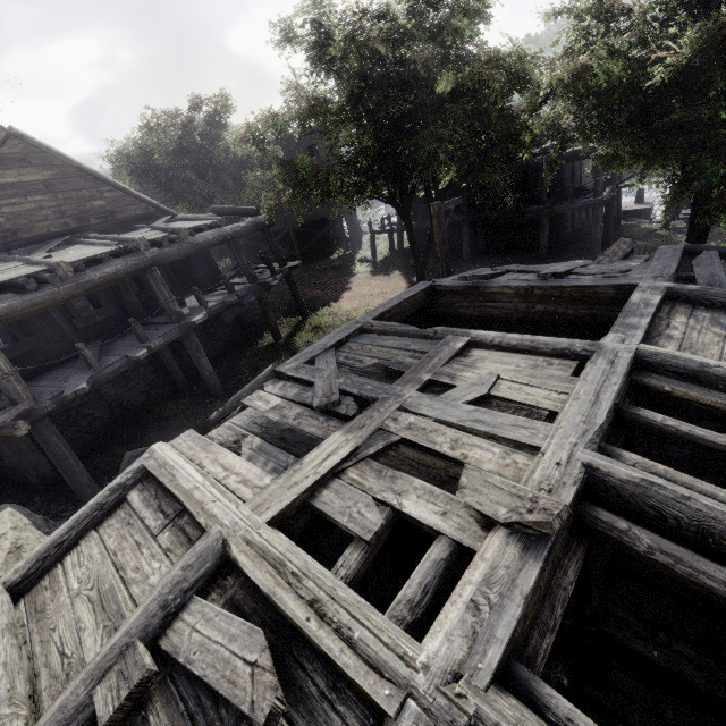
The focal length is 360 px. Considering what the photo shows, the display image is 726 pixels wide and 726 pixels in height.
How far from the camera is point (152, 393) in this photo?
1293 centimetres

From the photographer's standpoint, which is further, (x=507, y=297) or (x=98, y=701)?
(x=507, y=297)

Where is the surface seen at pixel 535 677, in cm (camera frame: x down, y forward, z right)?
(193, 223, 106)

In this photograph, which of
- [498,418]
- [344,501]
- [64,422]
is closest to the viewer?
[344,501]

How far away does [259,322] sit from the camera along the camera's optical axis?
19141 millimetres

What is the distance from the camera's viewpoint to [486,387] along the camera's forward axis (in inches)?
182

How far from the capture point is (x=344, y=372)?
19.2 ft

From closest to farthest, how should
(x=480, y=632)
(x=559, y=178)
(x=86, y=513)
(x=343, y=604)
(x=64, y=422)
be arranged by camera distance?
(x=480, y=632) < (x=343, y=604) < (x=86, y=513) < (x=64, y=422) < (x=559, y=178)

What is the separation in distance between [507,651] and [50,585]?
4.66m

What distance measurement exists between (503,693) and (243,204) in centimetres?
2483

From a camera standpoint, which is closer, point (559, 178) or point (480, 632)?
point (480, 632)

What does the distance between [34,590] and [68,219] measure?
11.5 m

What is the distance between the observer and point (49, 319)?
34.3 ft

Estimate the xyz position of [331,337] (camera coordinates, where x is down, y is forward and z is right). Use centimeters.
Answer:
(-51, 731, -63)

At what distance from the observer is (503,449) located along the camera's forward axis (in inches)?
145

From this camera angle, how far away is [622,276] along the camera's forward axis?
6.57 meters

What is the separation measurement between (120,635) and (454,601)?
8.86 feet

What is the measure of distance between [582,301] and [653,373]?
2.79m

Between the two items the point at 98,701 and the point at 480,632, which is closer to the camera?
the point at 480,632

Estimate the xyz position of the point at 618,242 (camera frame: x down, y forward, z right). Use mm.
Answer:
(-2951, 8867, 6249)

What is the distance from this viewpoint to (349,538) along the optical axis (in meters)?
6.74

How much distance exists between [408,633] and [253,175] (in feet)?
86.0

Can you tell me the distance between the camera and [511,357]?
5.29 meters
